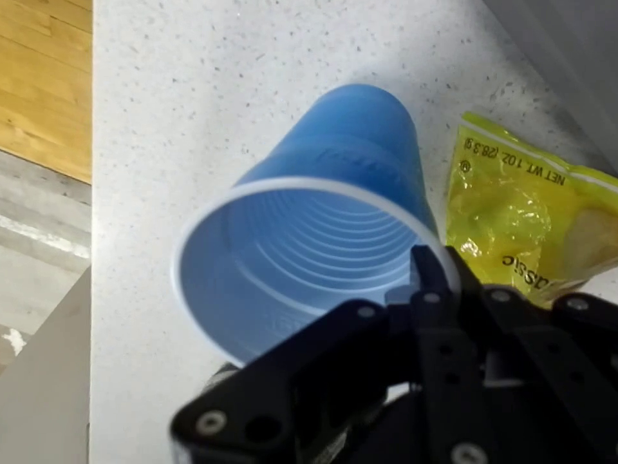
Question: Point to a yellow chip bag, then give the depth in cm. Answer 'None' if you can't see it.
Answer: (515, 212), 23.2 cm

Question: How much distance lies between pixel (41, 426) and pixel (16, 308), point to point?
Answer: They're about 129.7 cm apart.

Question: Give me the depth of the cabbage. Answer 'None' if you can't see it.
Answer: None

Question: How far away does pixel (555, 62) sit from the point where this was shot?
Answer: Depth: 20.1 cm.

